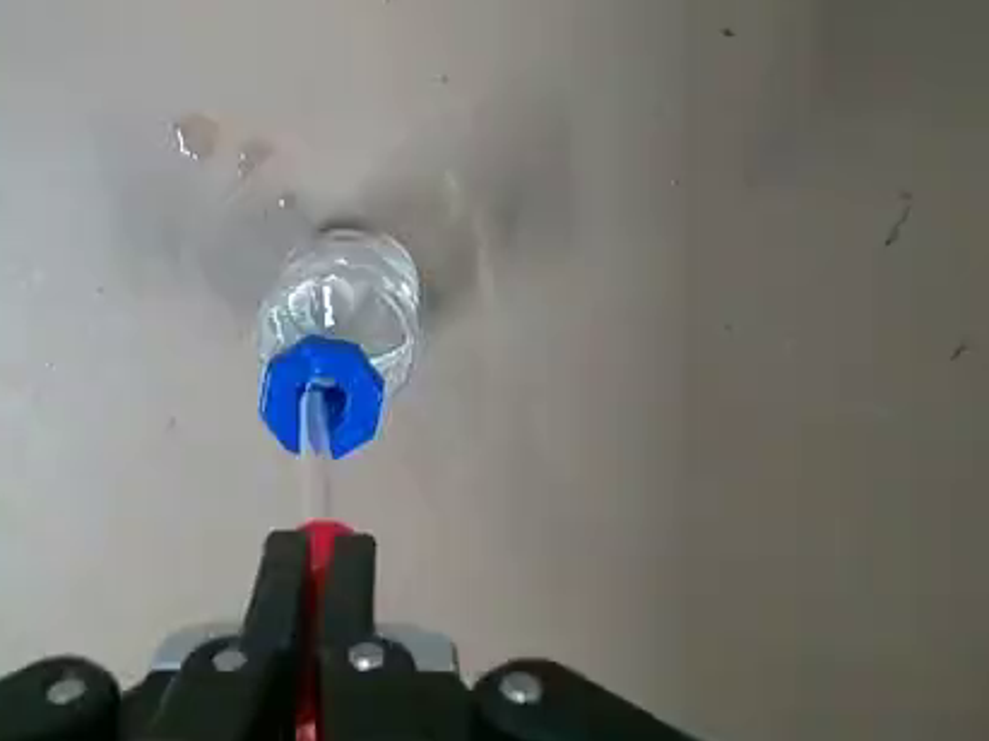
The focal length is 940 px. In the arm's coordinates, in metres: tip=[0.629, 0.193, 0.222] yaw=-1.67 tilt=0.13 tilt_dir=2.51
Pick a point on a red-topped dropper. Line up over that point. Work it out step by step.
Red-topped dropper: pixel (318, 561)
Where the gripper would land: (376, 339)
Error right in the picture ~ 0.002 m
Error up in the picture ~ 0.012 m (measured in the arm's xy plane; from this camera angle, the point appears below the landing spot)
Picture right, in the arm's axes = (cos(yaw), sin(yaw)) = (cos(-1.67), sin(-1.67)) = (-0.099, -0.995)
Picture up, in the arm's axes = (-sin(yaw), cos(yaw)) = (0.995, -0.099)
Move = error right * picture right + error up * picture up = 0.002 * (-0.099, -0.995) + 0.012 * (0.995, -0.099) = (0.012, -0.003) m
Goal = tip + move = (0.629, 0.193) + (0.012, -0.003) = (0.641, 0.190) m
Length of the move = sqrt(0.012**2 + (-0.003)**2) = 0.012 m
Already lined up (within 0.02 m)? 0.012 < 0.02, so yes
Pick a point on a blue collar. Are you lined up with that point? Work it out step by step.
Blue collar: pixel (318, 390)
Where the gripper would land: (376, 339)
Error right in the picture ~ -0.014 m
Error up in the picture ~ -0.009 m
Picture right, in the arm's axes = (cos(yaw), sin(yaw)) = (cos(-1.67), sin(-1.67)) = (-0.099, -0.995)
Picture up, in the arm's axes = (-sin(yaw), cos(yaw)) = (0.995, -0.099)
Move = error right * picture right + error up * picture up = -0.014 * (-0.099, -0.995) + (-0.009) * (0.995, -0.099) = (-0.008, 0.015) m
Goal = tip + move = (0.629, 0.193) + (-0.008, 0.015) = (0.621, 0.208) m
Length of the move = sqrt((-0.008)**2 + 0.015**2) = 0.017 m
Lined up (within 0.02 m)? 0.017 < 0.02, so yes
